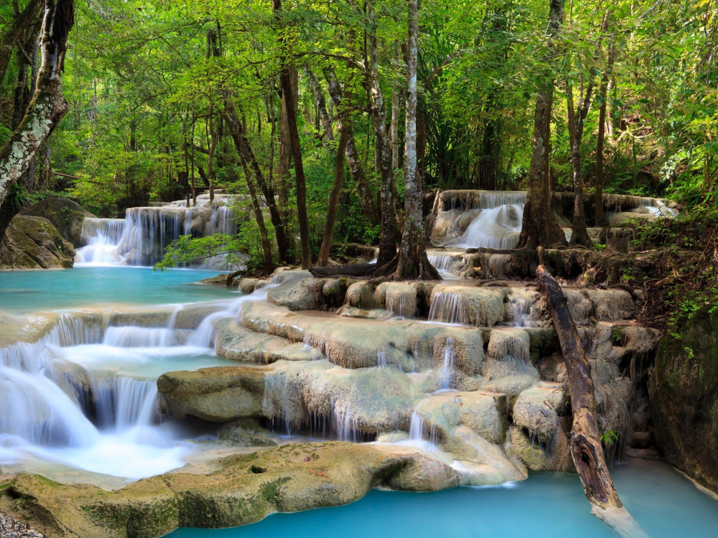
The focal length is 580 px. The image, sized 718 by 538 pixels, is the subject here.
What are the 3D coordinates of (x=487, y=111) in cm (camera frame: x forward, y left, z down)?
(1484, -324, -399)

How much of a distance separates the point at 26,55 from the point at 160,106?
6.54 metres

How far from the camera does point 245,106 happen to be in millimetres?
13072

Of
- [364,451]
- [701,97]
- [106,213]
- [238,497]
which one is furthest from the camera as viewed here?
[106,213]

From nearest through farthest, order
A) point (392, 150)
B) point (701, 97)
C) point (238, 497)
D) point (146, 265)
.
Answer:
1. point (238, 497)
2. point (701, 97)
3. point (392, 150)
4. point (146, 265)

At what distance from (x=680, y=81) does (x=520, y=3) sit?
30.6 ft

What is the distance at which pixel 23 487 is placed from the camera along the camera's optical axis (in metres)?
4.16

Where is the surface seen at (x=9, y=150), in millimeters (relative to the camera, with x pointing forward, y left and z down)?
(5737, 3561, -1212)

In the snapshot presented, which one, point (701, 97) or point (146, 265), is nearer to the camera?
point (701, 97)

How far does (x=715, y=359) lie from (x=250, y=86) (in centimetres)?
820

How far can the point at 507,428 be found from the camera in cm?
629

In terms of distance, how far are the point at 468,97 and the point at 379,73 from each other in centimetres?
310

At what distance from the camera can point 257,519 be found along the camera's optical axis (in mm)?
4793

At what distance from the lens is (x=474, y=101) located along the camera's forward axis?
14.4 metres

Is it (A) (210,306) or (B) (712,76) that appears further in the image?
(A) (210,306)

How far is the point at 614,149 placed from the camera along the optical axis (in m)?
18.1

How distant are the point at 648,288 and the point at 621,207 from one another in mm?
7802

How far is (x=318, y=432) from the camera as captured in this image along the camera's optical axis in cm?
654

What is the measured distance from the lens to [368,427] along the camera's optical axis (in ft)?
20.6

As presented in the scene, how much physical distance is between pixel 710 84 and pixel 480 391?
4384mm

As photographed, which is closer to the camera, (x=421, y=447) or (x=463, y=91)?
(x=421, y=447)

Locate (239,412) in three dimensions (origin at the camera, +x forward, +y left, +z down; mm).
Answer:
(6444, 1345, 1617)

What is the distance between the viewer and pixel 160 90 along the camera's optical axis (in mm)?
13482
